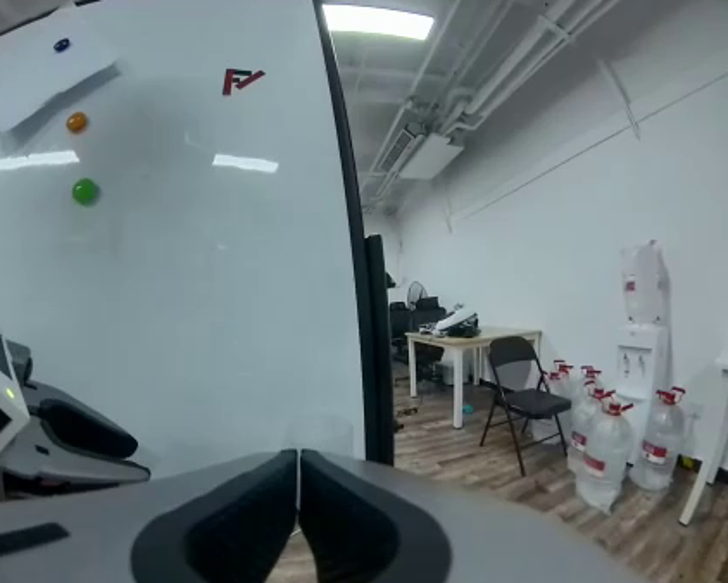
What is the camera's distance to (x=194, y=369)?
0.239m

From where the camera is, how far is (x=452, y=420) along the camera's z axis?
2344 millimetres

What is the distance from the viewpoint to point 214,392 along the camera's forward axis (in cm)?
24.6

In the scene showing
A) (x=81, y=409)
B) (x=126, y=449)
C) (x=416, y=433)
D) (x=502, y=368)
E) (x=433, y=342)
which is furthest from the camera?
(x=502, y=368)

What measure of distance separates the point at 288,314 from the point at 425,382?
3.688 m

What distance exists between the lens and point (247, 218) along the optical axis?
286mm

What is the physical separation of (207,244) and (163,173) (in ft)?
0.362

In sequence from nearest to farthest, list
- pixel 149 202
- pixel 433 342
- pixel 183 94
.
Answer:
pixel 149 202, pixel 183 94, pixel 433 342

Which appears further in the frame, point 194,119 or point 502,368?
point 502,368

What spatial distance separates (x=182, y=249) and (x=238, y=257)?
6.7 cm

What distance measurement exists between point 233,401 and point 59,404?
18.0 cm

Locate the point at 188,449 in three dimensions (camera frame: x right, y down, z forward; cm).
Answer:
(-19.5, 18.3, 22.2)

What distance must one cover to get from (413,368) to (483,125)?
3.082 m

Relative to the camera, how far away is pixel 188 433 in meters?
0.225

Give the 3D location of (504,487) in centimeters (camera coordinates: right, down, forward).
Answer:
(92.5, 113.6, 131.2)

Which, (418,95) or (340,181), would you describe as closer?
(340,181)

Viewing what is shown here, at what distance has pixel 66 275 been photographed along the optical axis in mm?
178

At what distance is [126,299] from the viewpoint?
0.696ft

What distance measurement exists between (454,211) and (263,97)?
3.877 meters

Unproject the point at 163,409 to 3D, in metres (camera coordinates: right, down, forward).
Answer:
(-0.220, 0.131, 0.216)

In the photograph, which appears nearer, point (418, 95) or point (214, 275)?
point (214, 275)

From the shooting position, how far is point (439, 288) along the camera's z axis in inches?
170.21

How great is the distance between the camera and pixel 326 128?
35.0 centimetres
